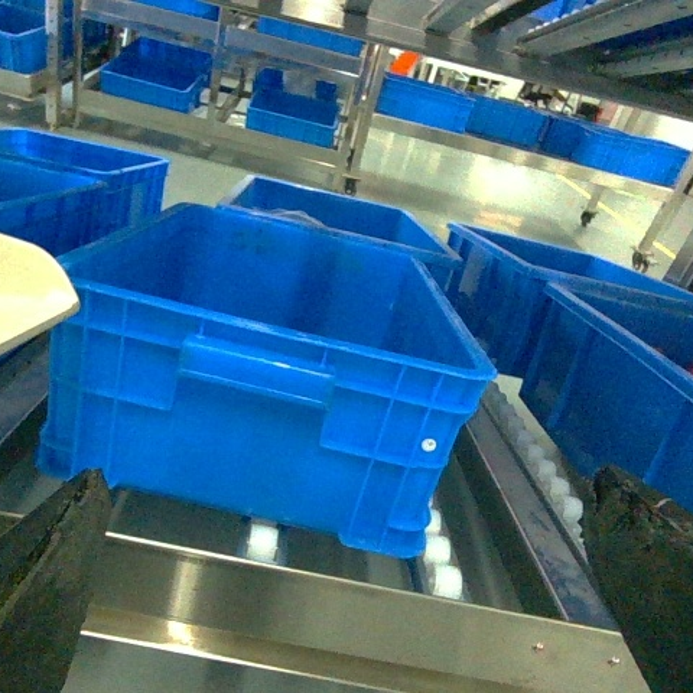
| the crate at (253, 364) distance from lens (centimetres) | 36.9 |
| side shift to align with the crate at (253, 364) (centimetres; positive means left) | +3.4 |
